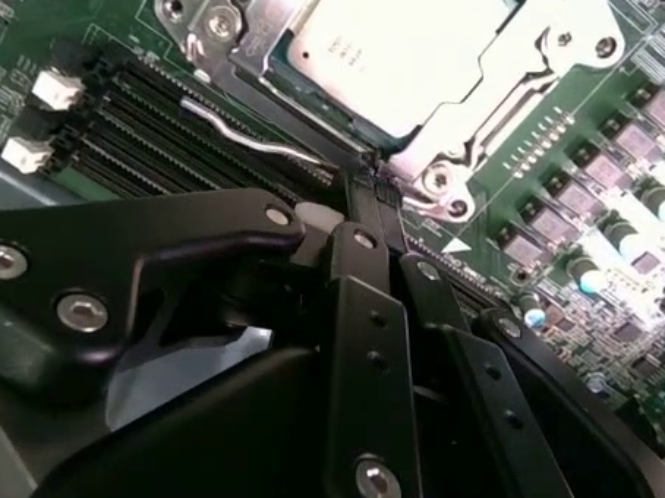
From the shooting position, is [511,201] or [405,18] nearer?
[405,18]

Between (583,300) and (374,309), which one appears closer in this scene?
(374,309)

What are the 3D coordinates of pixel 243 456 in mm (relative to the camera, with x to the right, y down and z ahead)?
(-10, 24, 69)

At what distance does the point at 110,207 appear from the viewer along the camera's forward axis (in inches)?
3.58

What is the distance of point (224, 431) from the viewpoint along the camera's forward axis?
71 millimetres

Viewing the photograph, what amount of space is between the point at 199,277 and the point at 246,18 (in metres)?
0.070

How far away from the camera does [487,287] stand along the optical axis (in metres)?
0.184

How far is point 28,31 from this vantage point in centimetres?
14.6

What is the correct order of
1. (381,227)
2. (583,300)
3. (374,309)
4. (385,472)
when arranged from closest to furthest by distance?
(385,472) → (374,309) → (381,227) → (583,300)

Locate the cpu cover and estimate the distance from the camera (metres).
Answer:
(539, 24), 0.138 metres

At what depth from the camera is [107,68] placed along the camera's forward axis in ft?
0.448

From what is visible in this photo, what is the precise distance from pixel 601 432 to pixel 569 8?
9.9 cm

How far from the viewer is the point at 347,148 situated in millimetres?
158

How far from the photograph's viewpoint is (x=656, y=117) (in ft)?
0.489

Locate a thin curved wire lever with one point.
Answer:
[248, 138]

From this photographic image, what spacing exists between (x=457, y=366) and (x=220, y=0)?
10.1cm

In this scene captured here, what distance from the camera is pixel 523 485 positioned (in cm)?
7.3

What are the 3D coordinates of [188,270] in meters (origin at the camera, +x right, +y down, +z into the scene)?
(-0.024, 0.003, 0.094)
